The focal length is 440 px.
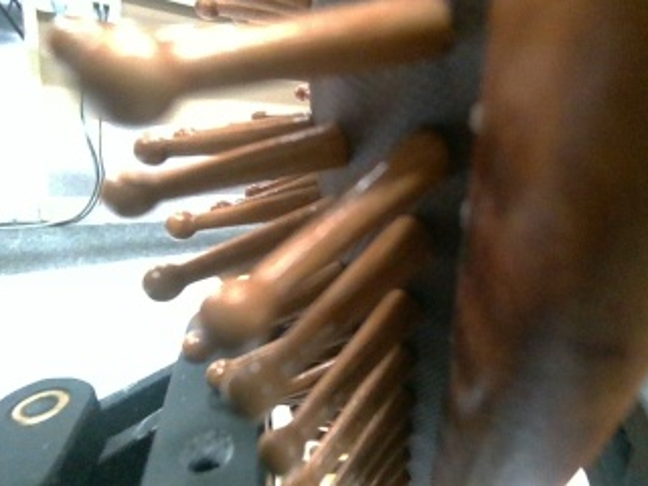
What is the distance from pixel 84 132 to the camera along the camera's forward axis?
128.8 centimetres

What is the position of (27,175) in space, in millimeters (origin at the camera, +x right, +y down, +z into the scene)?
(-1002, -230, 1561)

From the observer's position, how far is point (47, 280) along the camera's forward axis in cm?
30.9

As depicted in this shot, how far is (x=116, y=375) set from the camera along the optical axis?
248 millimetres

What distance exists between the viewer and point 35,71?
118.6 cm

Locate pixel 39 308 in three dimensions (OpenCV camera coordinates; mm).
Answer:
(-176, 41, 286)

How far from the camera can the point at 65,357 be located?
254 millimetres

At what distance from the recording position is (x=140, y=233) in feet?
4.69

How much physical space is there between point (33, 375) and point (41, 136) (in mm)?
1280

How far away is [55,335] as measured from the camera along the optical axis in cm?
26.9

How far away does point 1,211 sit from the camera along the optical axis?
1.38 m

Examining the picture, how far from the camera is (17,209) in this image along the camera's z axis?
54.97 inches

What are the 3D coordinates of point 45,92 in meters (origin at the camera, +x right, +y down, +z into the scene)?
(-0.731, -0.398, 1.210)
